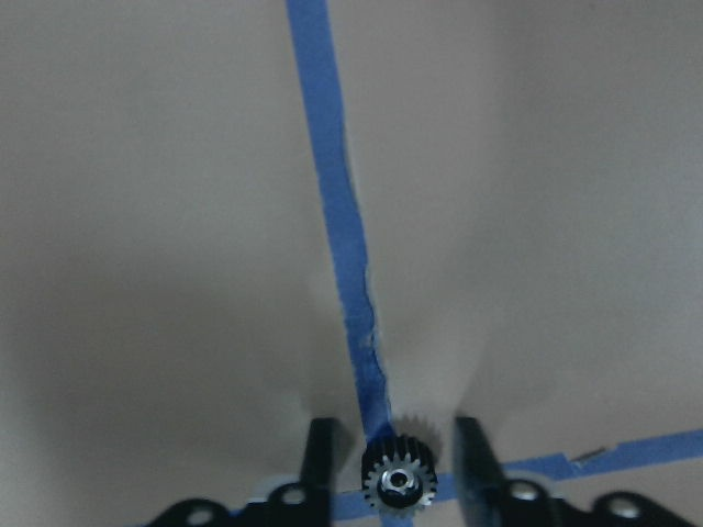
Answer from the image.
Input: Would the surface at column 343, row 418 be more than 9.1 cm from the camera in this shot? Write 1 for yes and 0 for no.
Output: 1
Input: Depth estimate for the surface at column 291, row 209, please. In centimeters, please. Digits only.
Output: 14
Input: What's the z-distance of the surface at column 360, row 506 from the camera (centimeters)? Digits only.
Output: 11
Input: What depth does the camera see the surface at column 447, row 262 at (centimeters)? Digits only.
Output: 14
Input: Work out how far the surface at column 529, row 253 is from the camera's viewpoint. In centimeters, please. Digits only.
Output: 14
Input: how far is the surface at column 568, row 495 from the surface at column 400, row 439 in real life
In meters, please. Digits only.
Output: 0.06
